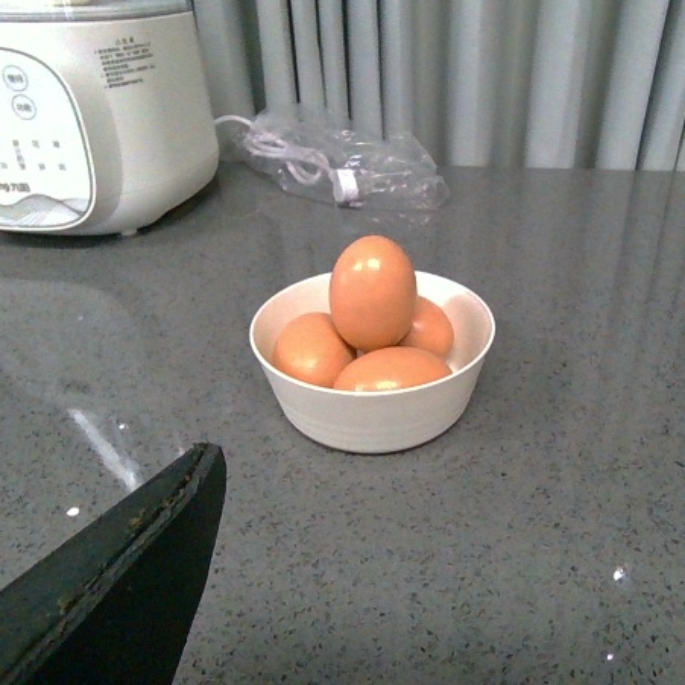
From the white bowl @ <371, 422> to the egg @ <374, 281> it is 6.4 centimetres.
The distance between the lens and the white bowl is 26.2 centimetres.
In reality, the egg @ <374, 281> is 4.1 centimetres wide.
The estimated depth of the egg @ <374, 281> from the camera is 27.8 centimetres.
